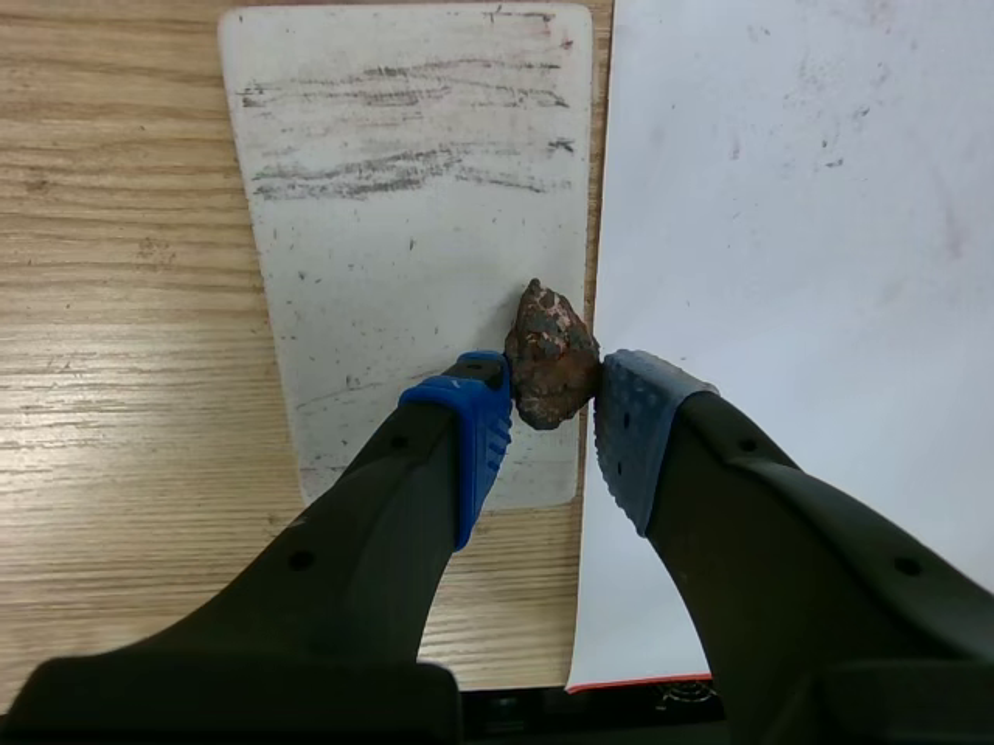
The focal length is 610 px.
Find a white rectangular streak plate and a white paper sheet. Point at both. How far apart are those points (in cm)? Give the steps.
White rectangular streak plate: pixel (413, 294), depth ≈ 11.4 cm
White paper sheet: pixel (806, 235), depth ≈ 12.5 cm
Offset across the image ≈ 8.0 cm
Depth offset = 12.5 - 11.4 = 1.1 cm
Distance = sqrt(offset across the image^2 + depth offset^2) = sqrt(8.0^2 + 1.1^2) = 8.1 cm
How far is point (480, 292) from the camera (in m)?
0.114
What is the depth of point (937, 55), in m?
0.111
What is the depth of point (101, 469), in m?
0.139
